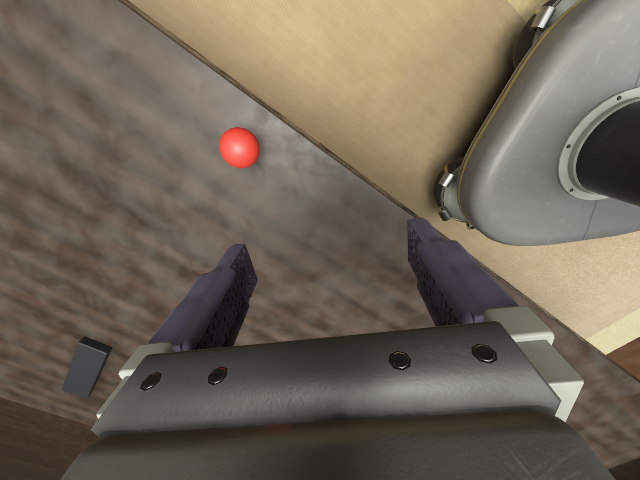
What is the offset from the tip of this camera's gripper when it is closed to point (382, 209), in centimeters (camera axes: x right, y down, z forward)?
(7.8, -4.7, 17.9)

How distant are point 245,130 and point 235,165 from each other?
0.127ft

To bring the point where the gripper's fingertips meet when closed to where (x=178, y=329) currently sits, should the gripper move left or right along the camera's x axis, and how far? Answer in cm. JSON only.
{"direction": "left", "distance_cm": 5.6}

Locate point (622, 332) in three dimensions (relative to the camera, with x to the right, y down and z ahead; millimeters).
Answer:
(1242, 380, 1038)

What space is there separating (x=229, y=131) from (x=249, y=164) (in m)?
0.04

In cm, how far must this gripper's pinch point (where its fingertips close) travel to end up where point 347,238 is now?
20.3

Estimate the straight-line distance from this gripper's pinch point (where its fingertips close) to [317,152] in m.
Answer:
0.18

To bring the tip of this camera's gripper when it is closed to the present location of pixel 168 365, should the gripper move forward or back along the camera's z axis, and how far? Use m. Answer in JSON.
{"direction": "back", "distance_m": 0.087}

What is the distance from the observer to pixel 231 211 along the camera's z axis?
0.34m

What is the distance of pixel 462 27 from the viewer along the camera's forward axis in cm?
59.6

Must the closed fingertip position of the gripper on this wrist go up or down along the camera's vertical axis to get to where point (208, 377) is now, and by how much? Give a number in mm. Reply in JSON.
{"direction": "down", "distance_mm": 26}

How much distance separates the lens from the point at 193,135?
295 mm

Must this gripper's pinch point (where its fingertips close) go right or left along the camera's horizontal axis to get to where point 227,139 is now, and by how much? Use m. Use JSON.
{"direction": "left", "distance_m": 0.101}

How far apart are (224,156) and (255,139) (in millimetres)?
39

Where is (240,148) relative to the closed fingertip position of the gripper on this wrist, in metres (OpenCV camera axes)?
(-0.088, -0.104, 0.113)

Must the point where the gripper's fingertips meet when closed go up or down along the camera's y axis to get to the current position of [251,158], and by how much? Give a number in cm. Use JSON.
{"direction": "up", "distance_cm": 9.7}

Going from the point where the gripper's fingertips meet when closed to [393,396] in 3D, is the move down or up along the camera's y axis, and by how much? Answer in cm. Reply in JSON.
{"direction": "down", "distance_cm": 2.4}

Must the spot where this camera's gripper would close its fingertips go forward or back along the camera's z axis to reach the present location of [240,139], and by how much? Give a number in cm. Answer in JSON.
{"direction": "forward", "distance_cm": 11.2}

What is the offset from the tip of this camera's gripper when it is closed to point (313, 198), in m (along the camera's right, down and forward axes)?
(-0.013, -0.061, 0.174)

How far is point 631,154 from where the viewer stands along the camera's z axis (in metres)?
0.38
